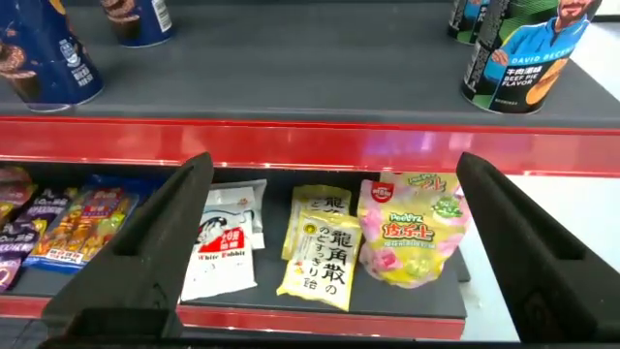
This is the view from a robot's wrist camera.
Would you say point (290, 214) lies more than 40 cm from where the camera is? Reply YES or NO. YES
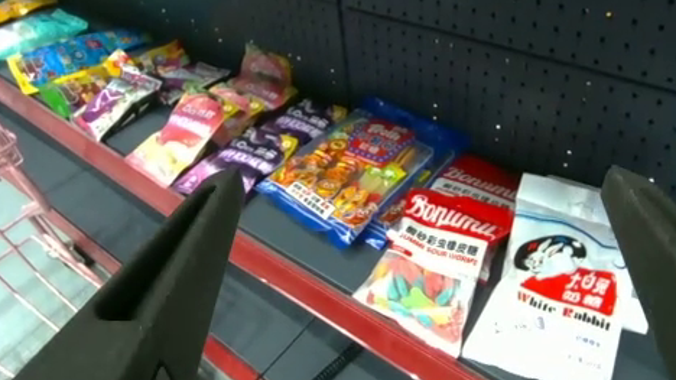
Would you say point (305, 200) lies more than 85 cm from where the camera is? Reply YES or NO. NO
